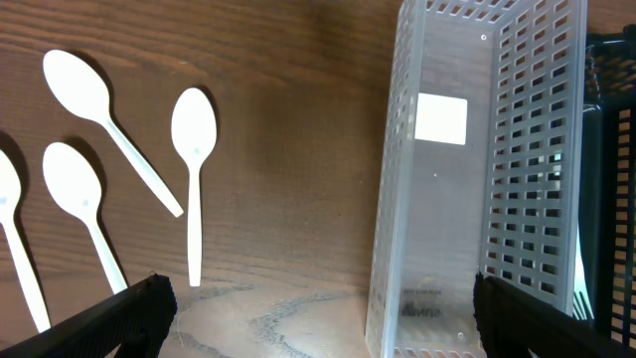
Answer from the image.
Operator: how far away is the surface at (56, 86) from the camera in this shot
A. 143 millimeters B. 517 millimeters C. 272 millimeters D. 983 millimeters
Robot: C.
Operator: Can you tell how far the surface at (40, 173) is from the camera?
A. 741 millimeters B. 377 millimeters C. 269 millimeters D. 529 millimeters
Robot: C.
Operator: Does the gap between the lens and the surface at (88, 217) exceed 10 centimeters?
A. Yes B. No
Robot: A.
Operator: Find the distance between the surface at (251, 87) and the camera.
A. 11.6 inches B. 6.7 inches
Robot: A.
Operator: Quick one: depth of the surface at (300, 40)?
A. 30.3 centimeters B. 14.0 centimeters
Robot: A.
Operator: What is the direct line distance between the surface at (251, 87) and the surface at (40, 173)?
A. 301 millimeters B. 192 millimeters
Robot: B.
